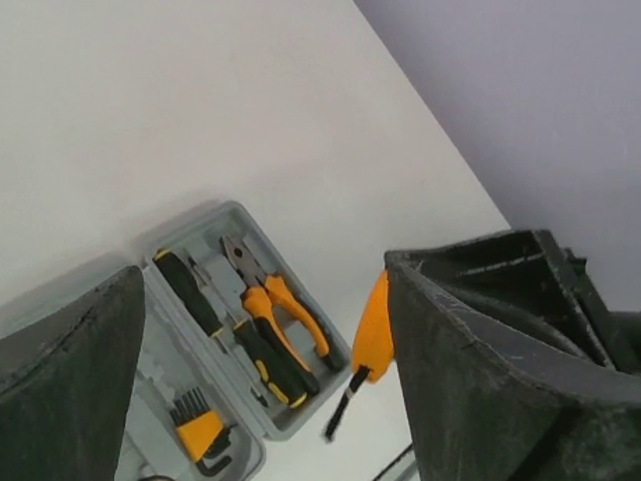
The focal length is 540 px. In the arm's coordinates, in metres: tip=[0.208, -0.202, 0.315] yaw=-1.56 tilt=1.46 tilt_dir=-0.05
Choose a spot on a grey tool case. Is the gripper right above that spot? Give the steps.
Grey tool case: at (180, 360)
Where the gripper would land: (63, 450)
Gap right in the image ≈ 0.077 m
Gap up in the image ≈ 0.073 m
Image right, in the arm's axes = (cos(yaw), sin(yaw)) = (cos(-1.56), sin(-1.56)) = (0.011, -1.000)
Image up, in the arm's axes = (-sin(yaw), cos(yaw)) = (1.000, 0.011)
Move = gap right × image right + gap up × image up = 0.077 × (0.011, -1.000) + 0.073 × (1.000, 0.011) = (0.074, -0.076) m
New position = tip + move = (0.208, -0.202) + (0.074, -0.076) = (0.282, -0.278) m
Distance to move = √(0.074² + (-0.076)²) = 0.106 m
Lined up (within 0.02 m)? 0.106 ≥ 0.02, so no
